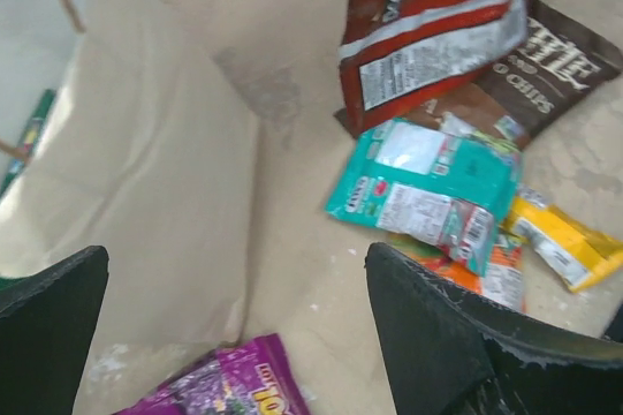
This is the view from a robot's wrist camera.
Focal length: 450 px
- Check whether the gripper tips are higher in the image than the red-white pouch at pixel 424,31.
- No.
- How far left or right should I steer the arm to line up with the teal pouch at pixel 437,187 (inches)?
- Around 7.4 in to the right.
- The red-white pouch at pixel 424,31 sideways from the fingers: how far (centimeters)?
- I'd say 17.0 cm to the right.
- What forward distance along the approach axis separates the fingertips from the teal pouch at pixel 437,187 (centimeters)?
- I'd say 21.3 cm.
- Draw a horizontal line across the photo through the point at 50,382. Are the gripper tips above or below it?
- In the photo, the gripper tips are above the point at 50,382.
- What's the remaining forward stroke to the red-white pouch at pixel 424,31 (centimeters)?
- About 31.5 cm, forward only.
